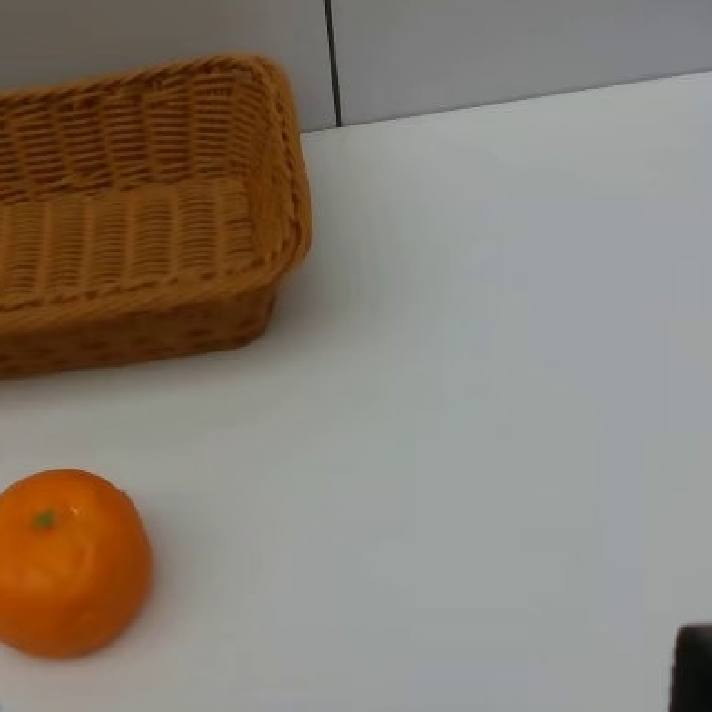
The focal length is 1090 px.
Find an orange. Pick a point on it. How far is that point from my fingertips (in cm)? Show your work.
Where the fingertips would meet: at (335, 695), depth ≈ 12.0 cm
Orange: at (59, 558), depth ≈ 41.0 cm
Ahead = object depth - fingertip depth = 41.0 - 12.0 = 29.0 cm
Right of the fingertips ≈ -9.2 cm
Down from the fingertips ≈ 2.3 cm
Straight-line distance = √(ahead² + right² + down²) = √(29.0² + (-9.2)² + 2.3²) = 30.5 cm
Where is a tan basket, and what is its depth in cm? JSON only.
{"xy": [118, 218], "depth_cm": 64.3}
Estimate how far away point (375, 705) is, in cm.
41.2
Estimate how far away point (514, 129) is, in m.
0.66
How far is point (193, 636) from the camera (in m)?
0.44
